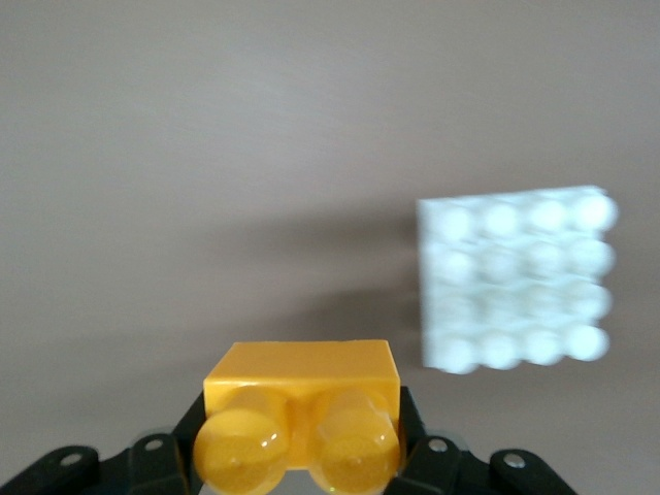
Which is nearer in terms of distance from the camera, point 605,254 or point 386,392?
point 386,392

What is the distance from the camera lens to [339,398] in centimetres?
12.0

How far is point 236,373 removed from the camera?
133mm

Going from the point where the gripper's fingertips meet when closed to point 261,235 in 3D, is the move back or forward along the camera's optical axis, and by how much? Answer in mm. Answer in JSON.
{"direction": "forward", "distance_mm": 116}

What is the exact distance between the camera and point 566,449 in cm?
32.8

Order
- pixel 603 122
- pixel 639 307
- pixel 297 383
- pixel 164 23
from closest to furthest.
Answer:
pixel 297 383 → pixel 164 23 → pixel 603 122 → pixel 639 307

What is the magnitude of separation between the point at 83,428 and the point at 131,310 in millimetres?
105

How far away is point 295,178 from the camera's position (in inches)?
10.75

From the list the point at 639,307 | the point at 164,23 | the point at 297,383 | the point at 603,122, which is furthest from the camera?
the point at 639,307

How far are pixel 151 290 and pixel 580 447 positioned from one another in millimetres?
363

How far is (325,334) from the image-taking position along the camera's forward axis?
0.975 ft

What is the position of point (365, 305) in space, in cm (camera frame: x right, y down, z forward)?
(2.4, 4.0, 29.4)

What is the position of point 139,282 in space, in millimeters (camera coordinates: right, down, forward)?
(-137, 21, 282)

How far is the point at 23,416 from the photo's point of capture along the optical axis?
29.9 cm

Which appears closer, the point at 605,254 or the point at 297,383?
the point at 297,383

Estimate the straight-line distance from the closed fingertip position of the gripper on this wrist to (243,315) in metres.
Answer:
0.139

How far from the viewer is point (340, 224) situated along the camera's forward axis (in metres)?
0.281

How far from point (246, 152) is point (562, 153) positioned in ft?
0.718

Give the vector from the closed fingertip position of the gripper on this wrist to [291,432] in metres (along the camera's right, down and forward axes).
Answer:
(-0.003, -0.006, -0.040)

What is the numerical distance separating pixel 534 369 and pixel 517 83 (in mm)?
214

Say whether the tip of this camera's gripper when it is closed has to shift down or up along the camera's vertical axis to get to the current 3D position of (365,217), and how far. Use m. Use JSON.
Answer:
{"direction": "up", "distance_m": 0.087}

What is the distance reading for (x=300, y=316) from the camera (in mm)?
293

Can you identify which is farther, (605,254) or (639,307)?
(639,307)

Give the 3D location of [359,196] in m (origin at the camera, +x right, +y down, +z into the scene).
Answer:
(0.018, -0.038, 0.278)

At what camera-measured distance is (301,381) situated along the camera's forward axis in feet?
0.416

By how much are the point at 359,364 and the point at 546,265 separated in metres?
0.208

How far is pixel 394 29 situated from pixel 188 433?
0.837 ft
